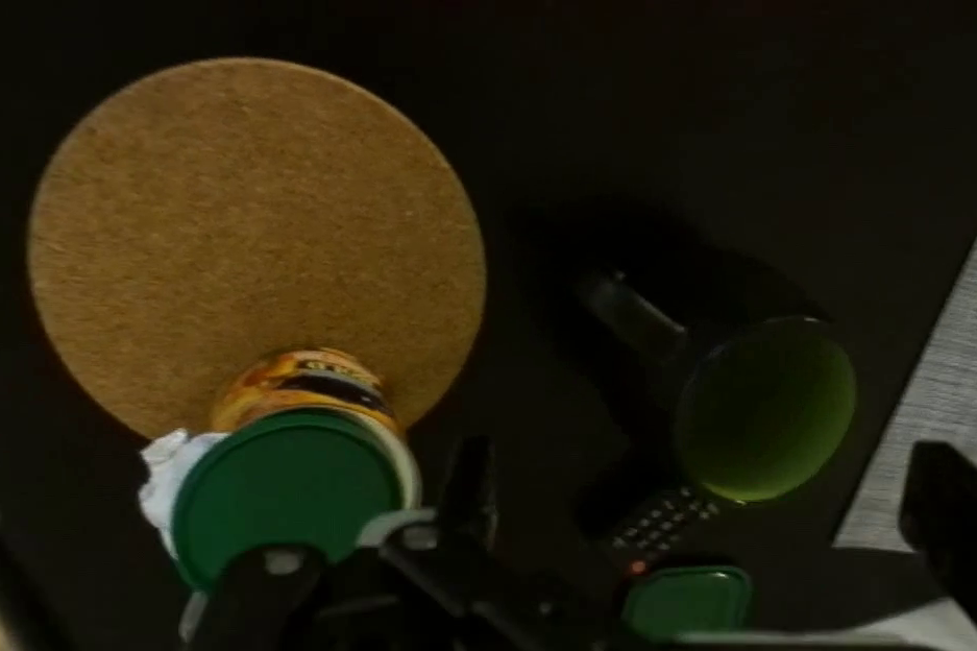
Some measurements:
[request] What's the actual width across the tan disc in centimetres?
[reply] 12.2
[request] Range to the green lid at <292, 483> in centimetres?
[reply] 29.5
